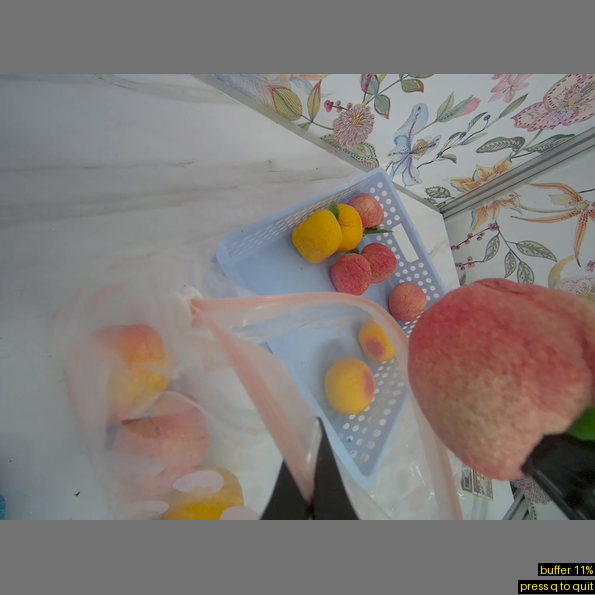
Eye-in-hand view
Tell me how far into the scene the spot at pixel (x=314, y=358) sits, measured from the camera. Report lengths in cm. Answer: 32.3 centimeters.
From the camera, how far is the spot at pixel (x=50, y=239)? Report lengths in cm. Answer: 21.0 centimeters.
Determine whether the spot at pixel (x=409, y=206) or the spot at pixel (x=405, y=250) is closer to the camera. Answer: The spot at pixel (x=405, y=250).
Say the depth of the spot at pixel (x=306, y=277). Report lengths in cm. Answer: 34.8 centimeters.
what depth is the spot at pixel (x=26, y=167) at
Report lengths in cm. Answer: 21.1 centimeters.
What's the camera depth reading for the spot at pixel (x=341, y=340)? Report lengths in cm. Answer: 35.5 centimeters.
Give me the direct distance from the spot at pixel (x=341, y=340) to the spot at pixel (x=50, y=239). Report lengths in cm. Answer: 31.6 centimeters.
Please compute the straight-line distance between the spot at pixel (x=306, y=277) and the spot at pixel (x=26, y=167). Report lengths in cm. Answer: 27.9 centimeters.
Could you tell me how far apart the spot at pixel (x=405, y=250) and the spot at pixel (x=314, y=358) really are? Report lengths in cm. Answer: 25.5 centimeters.
